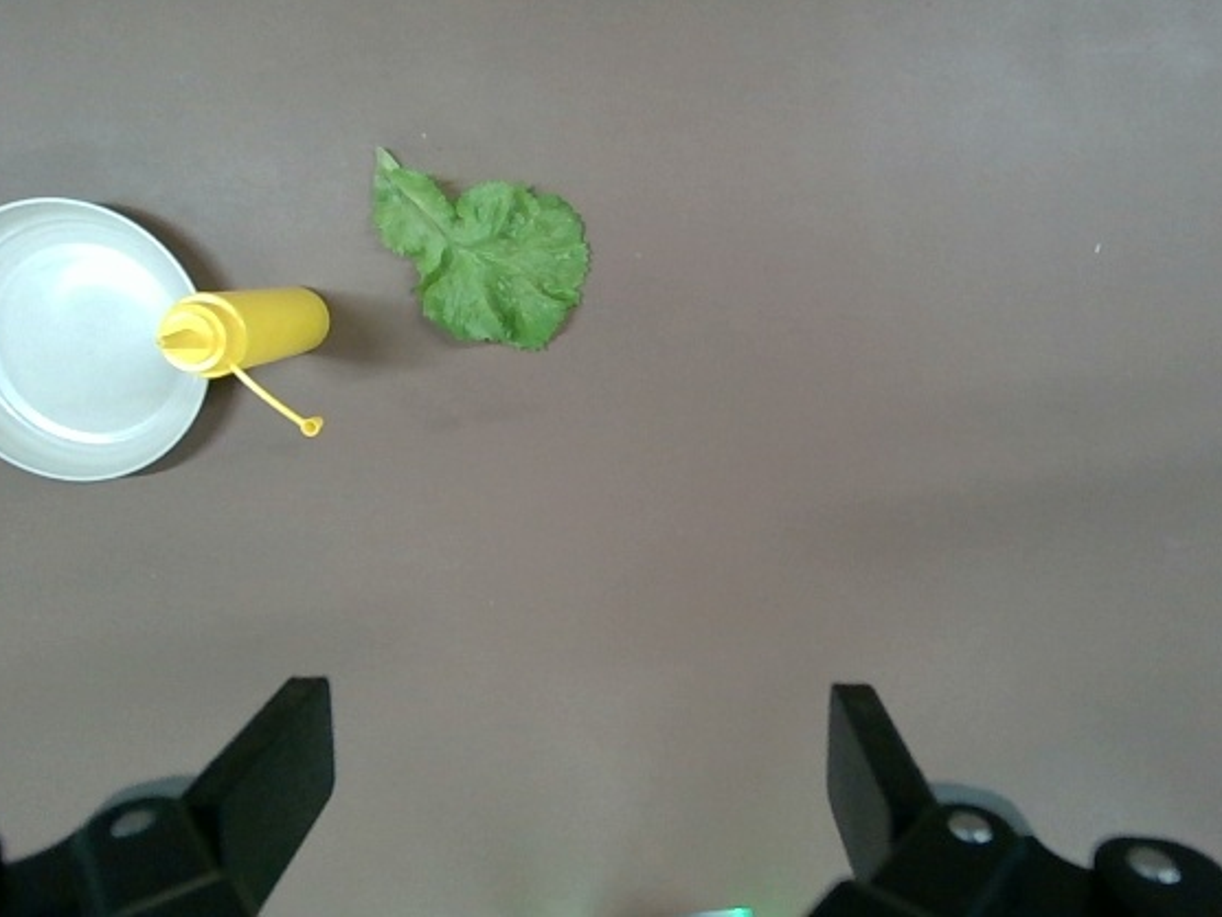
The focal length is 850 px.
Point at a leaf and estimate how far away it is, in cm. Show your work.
Position in the image: (503, 257)
Endpoints: (380, 234), (582, 284)
Size in the image = sqrt((582 - 380)**2 + (284 - 234)**2) = 208 px
True size ~ 14.5 cm
Distance from the camera = focal length * true size / size in the image = 850 * 14.5 / 208 = 59.3 cm
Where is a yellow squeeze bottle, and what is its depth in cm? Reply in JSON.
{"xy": [216, 334], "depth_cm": 45.9}
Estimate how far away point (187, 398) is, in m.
0.596
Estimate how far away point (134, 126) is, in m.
0.584
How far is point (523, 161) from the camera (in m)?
0.590
